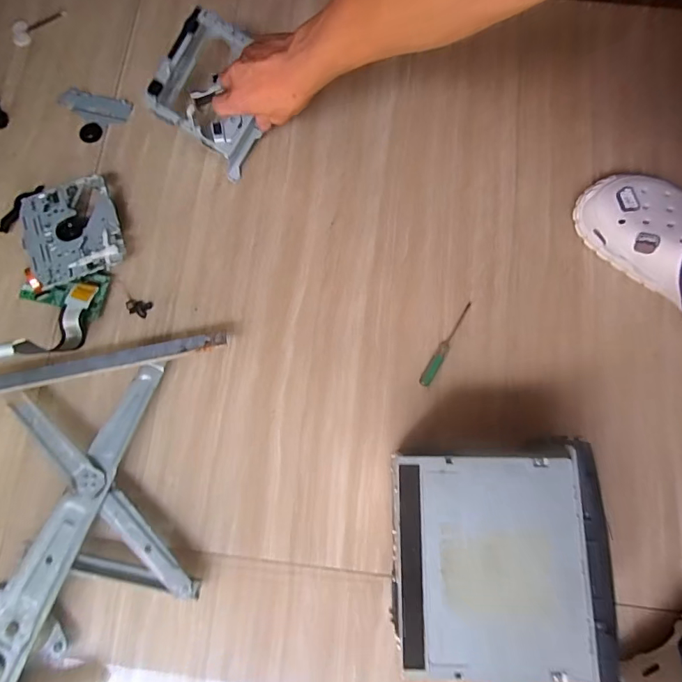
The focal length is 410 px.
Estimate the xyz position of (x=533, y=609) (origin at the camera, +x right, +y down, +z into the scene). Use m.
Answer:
(0.164, 0.229, 0.353)

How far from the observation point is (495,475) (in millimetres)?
378

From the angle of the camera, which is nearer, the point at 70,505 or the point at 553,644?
the point at 553,644

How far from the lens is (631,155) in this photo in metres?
0.562

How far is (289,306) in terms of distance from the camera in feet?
1.710

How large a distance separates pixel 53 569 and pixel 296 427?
29.7 centimetres

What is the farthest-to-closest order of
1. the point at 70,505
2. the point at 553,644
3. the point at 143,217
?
the point at 143,217 > the point at 70,505 > the point at 553,644

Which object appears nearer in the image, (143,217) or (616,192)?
(616,192)

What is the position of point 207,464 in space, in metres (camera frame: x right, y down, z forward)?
(-0.154, 0.142, 0.479)

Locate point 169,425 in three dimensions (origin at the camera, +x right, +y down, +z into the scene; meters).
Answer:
(-0.201, 0.098, 0.484)

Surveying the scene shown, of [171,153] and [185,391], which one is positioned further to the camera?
[171,153]

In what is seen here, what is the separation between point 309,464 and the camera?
0.488 meters

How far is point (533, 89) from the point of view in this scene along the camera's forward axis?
591mm

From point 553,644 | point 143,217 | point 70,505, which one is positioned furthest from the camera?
point 143,217

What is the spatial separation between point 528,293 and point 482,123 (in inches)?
9.81

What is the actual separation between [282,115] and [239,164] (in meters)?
0.102

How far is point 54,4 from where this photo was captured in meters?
0.609

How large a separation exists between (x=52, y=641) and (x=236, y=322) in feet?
1.304

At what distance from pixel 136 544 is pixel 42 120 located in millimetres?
578

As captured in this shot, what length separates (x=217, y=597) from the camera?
46.7 cm

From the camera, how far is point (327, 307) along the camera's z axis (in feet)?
1.699

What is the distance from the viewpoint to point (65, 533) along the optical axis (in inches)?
17.87

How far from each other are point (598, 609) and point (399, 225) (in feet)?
1.430
